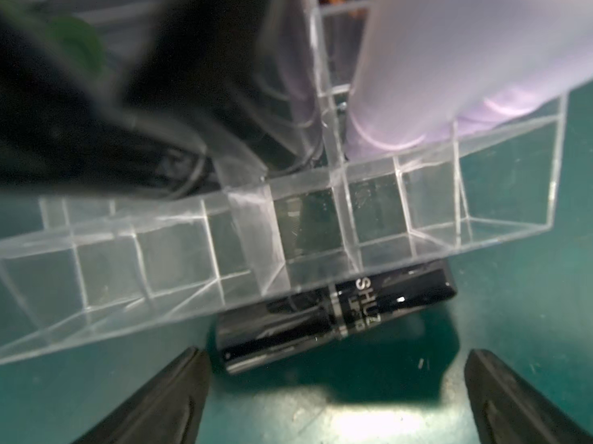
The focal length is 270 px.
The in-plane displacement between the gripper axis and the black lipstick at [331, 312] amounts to 0.2cm to the left and 2.4cm up.
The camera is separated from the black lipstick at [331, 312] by 8.4cm.
